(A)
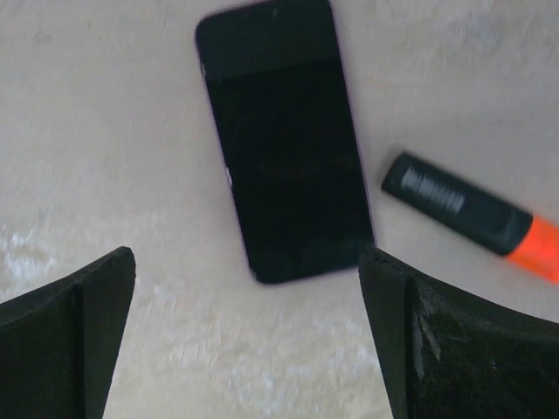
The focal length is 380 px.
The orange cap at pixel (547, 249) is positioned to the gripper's right.
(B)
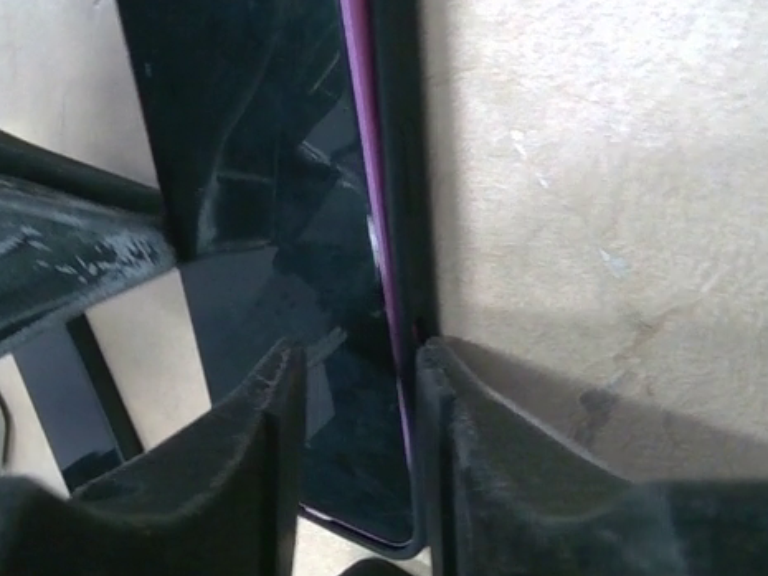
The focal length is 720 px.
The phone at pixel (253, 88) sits 2.3 inches from the gripper's fingertips.
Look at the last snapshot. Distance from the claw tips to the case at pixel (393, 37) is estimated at 2.5 inches.
